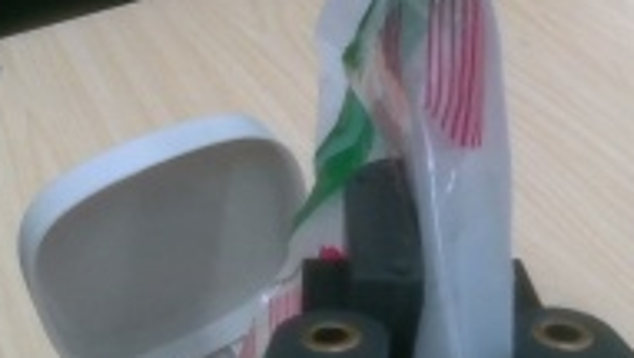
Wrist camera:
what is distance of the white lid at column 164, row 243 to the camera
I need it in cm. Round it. 18 centimetres
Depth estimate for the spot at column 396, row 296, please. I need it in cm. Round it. 8 centimetres
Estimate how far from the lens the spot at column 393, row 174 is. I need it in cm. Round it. 9 centimetres
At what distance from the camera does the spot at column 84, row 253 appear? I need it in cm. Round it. 17 centimetres
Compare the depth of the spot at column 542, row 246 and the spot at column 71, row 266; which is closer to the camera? the spot at column 71, row 266
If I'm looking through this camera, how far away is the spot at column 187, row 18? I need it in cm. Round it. 52 centimetres
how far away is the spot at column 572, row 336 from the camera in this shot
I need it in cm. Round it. 7 centimetres
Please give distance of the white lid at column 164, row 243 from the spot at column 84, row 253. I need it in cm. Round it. 2 centimetres
